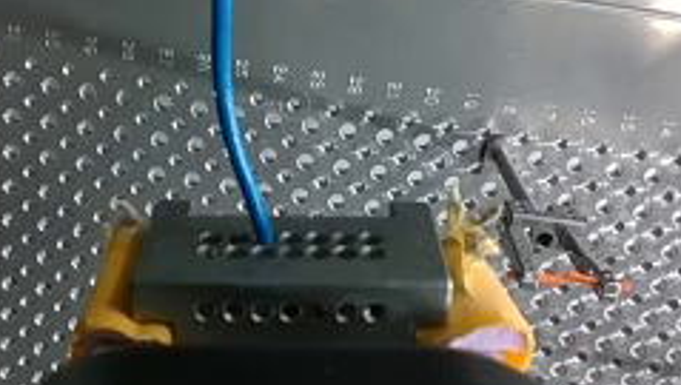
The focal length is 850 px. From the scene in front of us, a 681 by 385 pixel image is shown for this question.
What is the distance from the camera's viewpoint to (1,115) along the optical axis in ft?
1.490

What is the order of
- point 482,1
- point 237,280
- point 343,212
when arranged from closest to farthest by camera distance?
1. point 237,280
2. point 482,1
3. point 343,212

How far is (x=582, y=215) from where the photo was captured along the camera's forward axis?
46.5 centimetres

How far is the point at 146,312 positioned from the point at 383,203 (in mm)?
358

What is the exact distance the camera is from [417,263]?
0.118m

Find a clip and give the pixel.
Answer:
(545, 240)

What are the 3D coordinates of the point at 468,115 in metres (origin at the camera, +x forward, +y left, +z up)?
(0.449, -0.066, 0.040)

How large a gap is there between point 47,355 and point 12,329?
2.5cm

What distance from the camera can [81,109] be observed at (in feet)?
1.485

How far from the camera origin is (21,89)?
1.474ft

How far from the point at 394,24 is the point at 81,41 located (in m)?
0.163

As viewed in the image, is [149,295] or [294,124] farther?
[294,124]

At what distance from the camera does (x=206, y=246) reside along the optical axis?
12.0 cm

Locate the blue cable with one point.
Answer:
(223, 41)

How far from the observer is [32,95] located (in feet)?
1.478

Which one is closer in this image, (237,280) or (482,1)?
(237,280)

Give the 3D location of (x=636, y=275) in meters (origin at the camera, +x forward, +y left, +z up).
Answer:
(0.477, -0.161, -0.045)

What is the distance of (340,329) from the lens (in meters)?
0.115
